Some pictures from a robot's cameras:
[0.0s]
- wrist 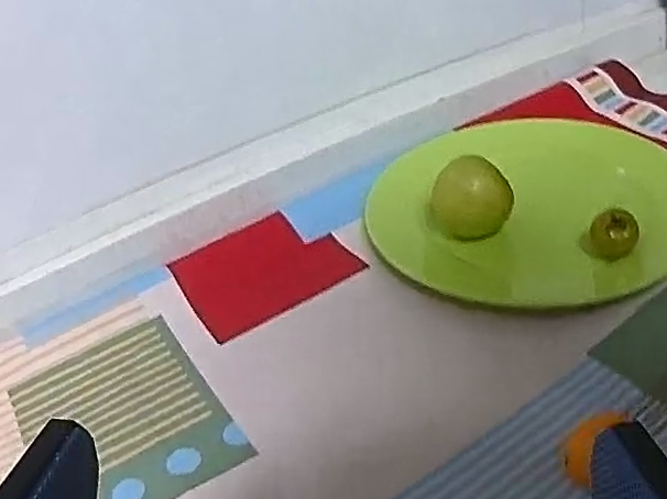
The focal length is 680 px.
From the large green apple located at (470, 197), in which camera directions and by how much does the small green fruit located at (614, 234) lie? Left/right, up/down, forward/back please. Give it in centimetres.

right: 7.9 cm; down: 2.2 cm; back: 3.2 cm

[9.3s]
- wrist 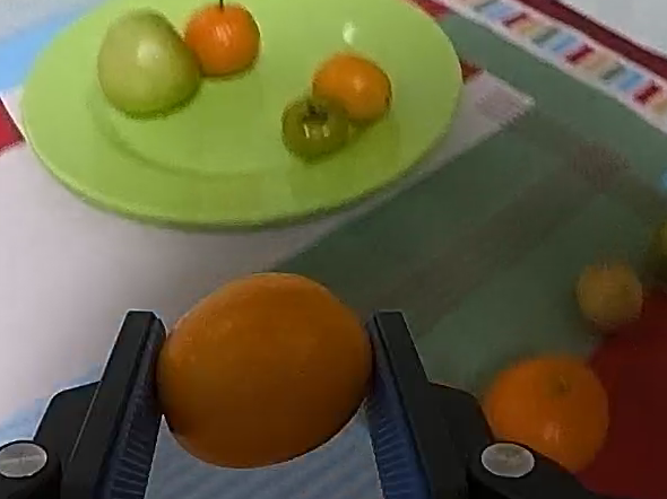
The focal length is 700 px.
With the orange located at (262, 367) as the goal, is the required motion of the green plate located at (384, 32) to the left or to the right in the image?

left

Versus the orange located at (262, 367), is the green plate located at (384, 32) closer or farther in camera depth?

farther

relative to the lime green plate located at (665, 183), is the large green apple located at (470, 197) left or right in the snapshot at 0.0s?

left

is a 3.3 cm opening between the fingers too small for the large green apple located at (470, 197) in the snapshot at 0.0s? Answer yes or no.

yes

